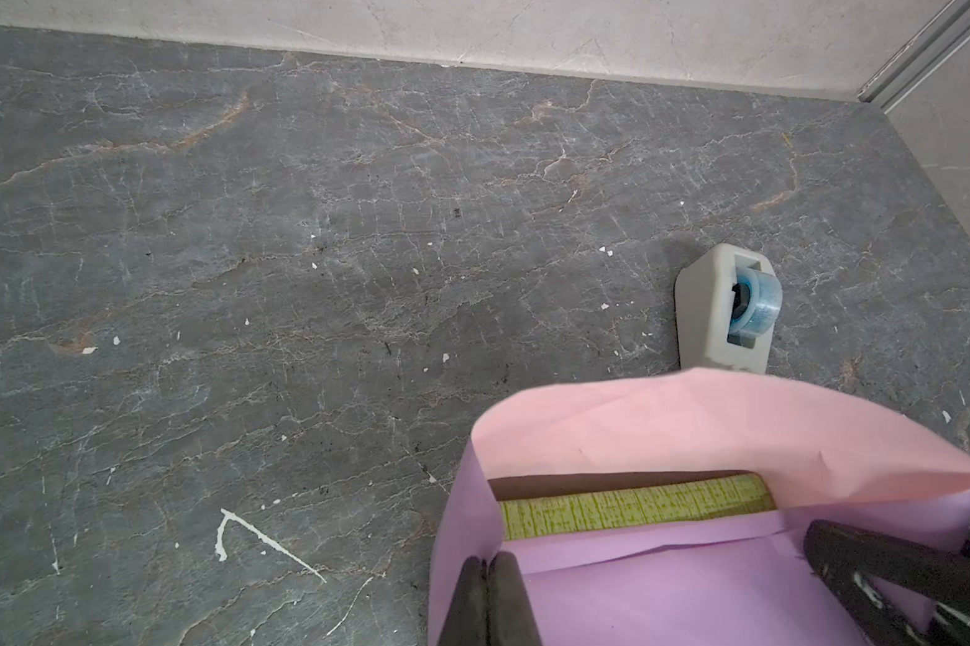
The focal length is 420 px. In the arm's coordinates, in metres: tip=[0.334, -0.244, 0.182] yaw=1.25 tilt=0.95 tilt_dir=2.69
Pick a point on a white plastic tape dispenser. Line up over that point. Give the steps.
White plastic tape dispenser: at (724, 290)
Spot straight below the gripper: (486, 587)
Offset right in the picture ≈ 0.202 m
Offset up in the picture ≈ 0.178 m
Picture right, in the arm's axes = (cos(yaw), sin(yaw)) = (cos(1.25), sin(1.25)) = (0.315, 0.949)
Picture up, in the arm's axes = (-sin(yaw), cos(yaw)) = (-0.949, 0.315)
Move = offset right × picture right + offset up × picture up = 0.202 × (0.315, 0.949) + 0.178 × (-0.949, 0.315) = (-0.105, 0.248) m
Goal = tip + move = (0.334, -0.244) + (-0.105, 0.248) = (0.229, 0.004) m
Distance to move = √((-0.105)² + 0.248²) = 0.269 m
Already lined up (within 0.02 m)? 0.269 ≥ 0.02, so no
